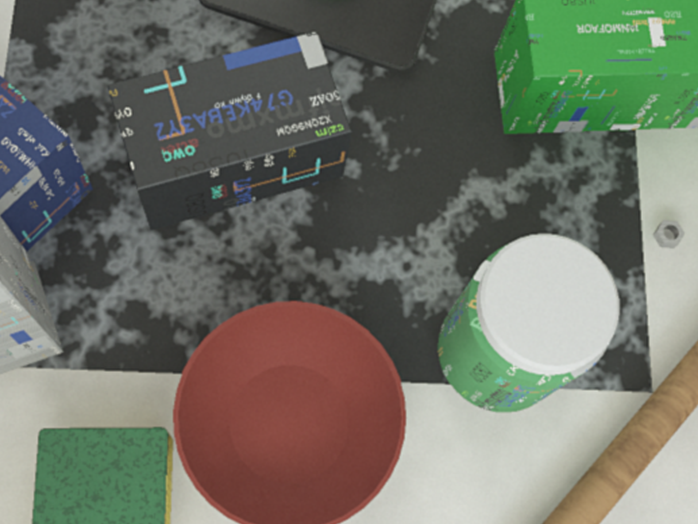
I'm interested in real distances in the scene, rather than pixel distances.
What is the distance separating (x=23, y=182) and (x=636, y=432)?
0.381m

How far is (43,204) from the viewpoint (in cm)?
61.6

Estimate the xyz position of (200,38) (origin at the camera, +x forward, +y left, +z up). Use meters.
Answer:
(0.697, 0.100, 0.150)

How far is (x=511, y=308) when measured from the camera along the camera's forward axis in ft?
1.726

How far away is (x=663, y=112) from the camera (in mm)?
676

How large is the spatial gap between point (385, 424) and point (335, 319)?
2.66 inches

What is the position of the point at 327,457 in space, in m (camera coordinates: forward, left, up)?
(0.619, 0.013, -0.115)

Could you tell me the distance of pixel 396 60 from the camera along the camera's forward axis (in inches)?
27.32

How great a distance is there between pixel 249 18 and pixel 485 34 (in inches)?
6.37

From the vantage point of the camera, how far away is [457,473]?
62.7cm

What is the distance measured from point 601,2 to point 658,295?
18.9 centimetres

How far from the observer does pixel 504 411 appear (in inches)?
24.70

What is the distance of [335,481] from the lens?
609 mm

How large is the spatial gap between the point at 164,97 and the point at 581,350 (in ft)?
0.903

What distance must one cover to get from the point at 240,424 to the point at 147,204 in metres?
0.141

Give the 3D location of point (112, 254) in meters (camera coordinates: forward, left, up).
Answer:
(0.649, 0.147, 0.005)

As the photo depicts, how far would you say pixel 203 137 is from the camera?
59.7 cm

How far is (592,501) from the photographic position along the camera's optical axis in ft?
1.977
